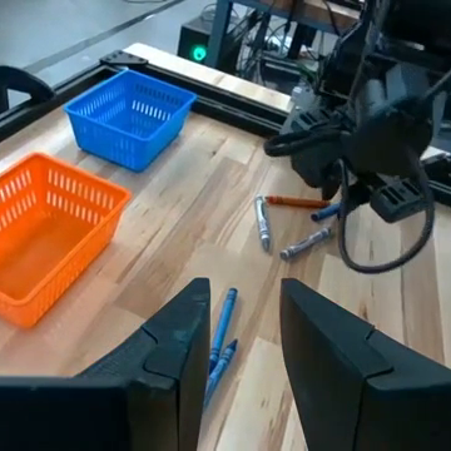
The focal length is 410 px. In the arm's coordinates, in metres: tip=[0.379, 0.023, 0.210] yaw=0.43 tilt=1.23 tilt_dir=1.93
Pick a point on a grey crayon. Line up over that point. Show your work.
Grey crayon: pixel (293, 249)
Where the gripper would land: below the picture
Offset right in the picture: about 0.120 m
Offset up in the picture: about 0.256 m
Picture right, in the arm's axes = (cos(yaw), sin(yaw)) = (cos(0.43), sin(0.43)) = (0.909, 0.417)
Picture up, in the arm's axes = (-sin(yaw), cos(yaw)) = (-0.417, 0.909)
Move = offset right * picture right + offset up * picture up = 0.120 * (0.909, 0.417) + 0.256 * (-0.417, 0.909) = (0.002, 0.283) m
Target = tip + move = (0.379, 0.023) + (0.002, 0.283) = (0.381, 0.306) m
Length of the move = sqrt(0.002^2 + 0.283^2) = 0.283 m
Lined up before moving (within 0.02 m)? 0.283 >= 0.02, so no
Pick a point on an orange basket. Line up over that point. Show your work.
Orange basket: pixel (10, 244)
Where the gripper would land: below the picture
Offset right in the picture: about -0.164 m
Offset up in the picture: about 0.211 m
Picture right, in the arm's axes = (cos(yaw), sin(yaw)) = (cos(0.43), sin(0.43)) = (0.909, 0.417)
Picture up, in the arm's axes = (-sin(yaw), cos(yaw)) = (-0.417, 0.909)
Move = offset right * picture right + offset up * picture up = -0.164 * (0.909, 0.417) + 0.211 * (-0.417, 0.909) = (-0.237, 0.123) m
Target = tip + move = (0.379, 0.023) + (-0.237, 0.123) = (0.142, 0.146) m
Length of the move = sqrt((-0.237)^2 + 0.123^2) = 0.267 m
Lined up before moving (within 0.02 m)? 0.267 >= 0.02, so no
